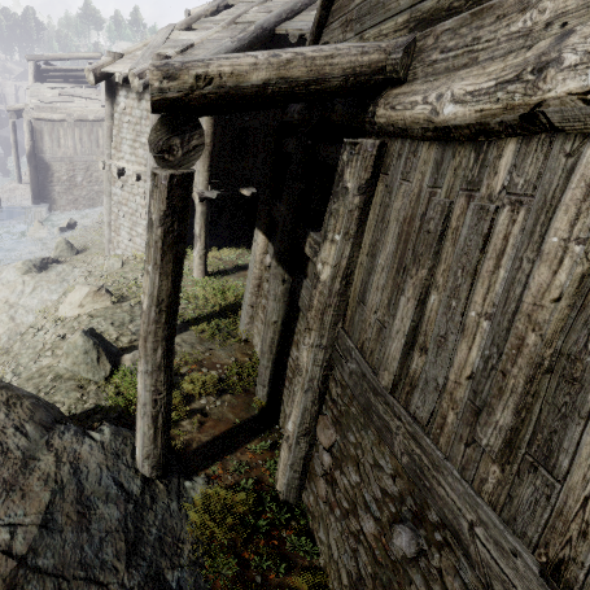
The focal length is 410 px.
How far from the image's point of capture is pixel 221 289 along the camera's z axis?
12.3 meters

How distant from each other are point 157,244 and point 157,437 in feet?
8.27

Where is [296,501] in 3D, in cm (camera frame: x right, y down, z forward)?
(0, 289, 570)

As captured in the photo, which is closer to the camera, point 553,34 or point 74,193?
point 553,34

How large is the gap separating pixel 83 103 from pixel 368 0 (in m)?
27.2

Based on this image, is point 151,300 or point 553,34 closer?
point 553,34

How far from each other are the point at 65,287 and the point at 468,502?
1362 cm

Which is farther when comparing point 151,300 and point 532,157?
point 151,300

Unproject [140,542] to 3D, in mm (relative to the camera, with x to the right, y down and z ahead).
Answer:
(-1746, 2797, 4396)

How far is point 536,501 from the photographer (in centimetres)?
223

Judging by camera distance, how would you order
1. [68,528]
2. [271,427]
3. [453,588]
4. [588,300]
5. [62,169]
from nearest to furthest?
[588,300], [453,588], [68,528], [271,427], [62,169]

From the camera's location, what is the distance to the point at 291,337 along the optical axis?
6739 millimetres

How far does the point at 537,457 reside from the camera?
88.4 inches

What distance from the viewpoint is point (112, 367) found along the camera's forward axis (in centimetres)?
767

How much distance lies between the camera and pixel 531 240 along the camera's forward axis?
2389 millimetres

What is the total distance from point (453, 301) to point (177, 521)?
4277 millimetres

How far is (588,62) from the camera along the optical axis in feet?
6.66

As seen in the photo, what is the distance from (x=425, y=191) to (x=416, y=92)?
855mm

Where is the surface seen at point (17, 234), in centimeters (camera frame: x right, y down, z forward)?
(-1495, -326, 2097)

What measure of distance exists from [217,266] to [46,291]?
564 centimetres

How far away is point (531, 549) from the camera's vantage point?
7.35 ft

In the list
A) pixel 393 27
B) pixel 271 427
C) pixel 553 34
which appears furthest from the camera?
pixel 271 427

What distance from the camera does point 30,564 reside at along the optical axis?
3.43 metres
